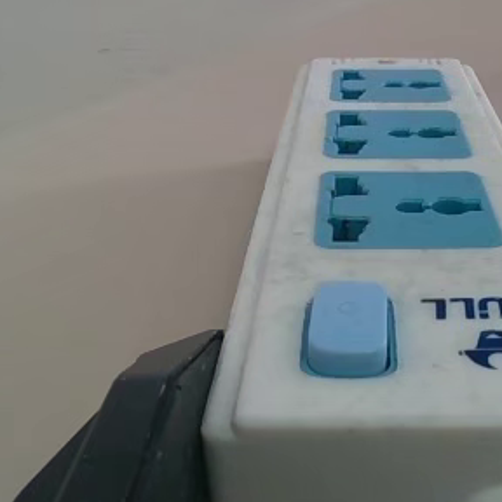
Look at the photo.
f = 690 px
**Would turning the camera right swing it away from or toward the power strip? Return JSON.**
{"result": "toward"}

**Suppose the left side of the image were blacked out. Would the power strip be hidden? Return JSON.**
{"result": "no"}

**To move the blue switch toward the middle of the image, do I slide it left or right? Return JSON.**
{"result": "left"}

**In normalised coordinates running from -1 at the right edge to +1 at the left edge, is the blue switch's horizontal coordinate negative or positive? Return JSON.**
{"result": "negative"}

